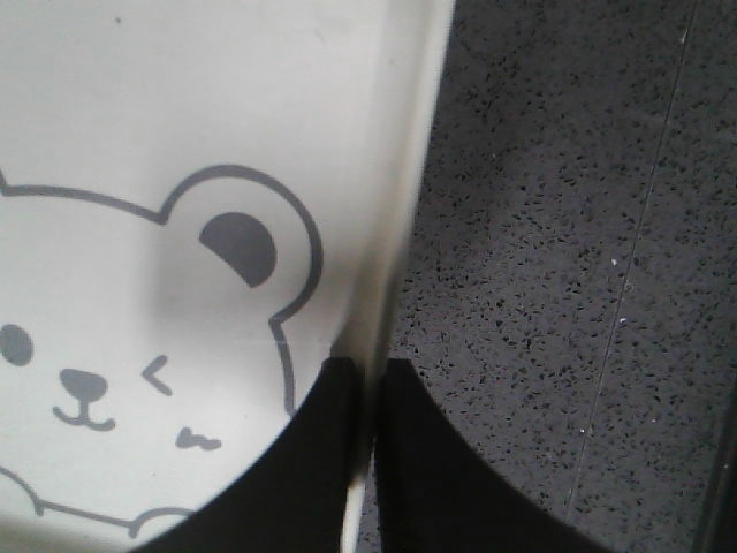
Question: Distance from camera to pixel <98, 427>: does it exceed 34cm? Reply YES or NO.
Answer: NO

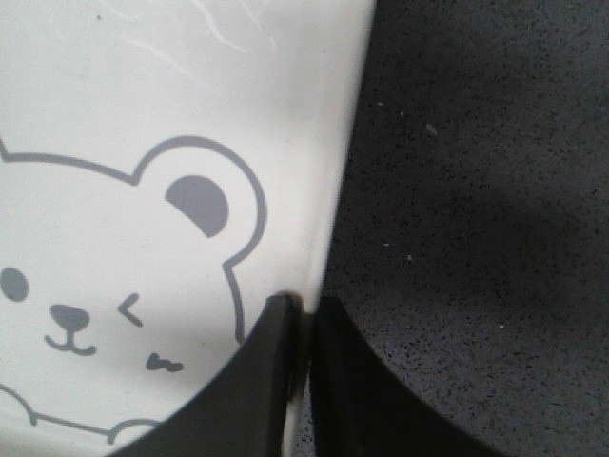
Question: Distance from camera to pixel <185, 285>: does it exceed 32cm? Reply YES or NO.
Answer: NO

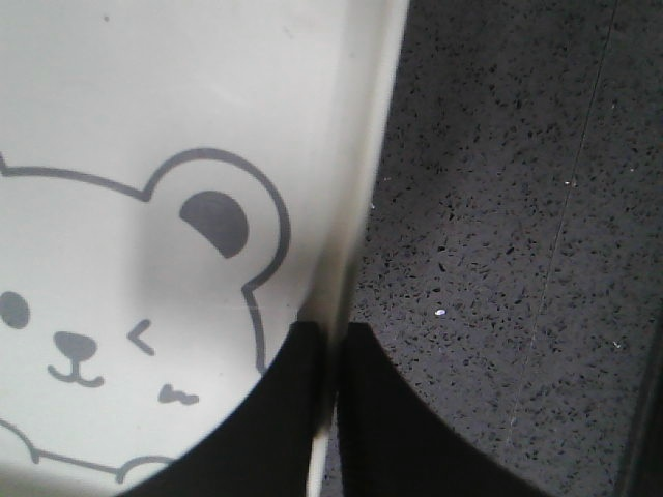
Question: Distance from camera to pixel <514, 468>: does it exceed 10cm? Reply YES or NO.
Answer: YES

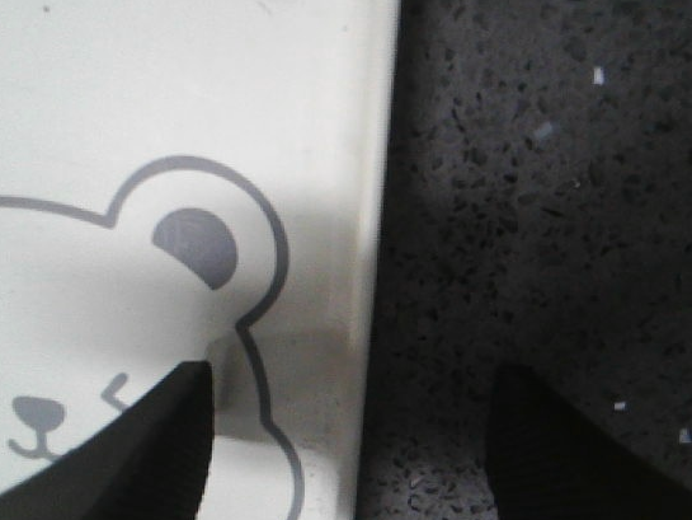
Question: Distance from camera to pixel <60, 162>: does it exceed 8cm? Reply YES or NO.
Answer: YES

